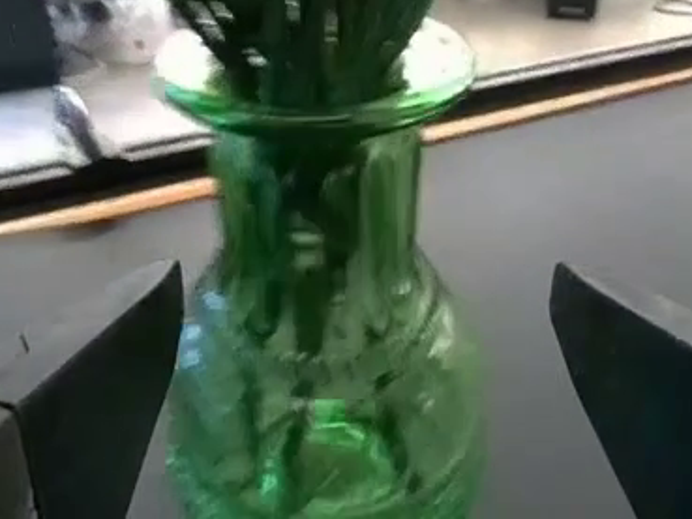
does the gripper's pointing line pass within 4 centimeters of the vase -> Yep
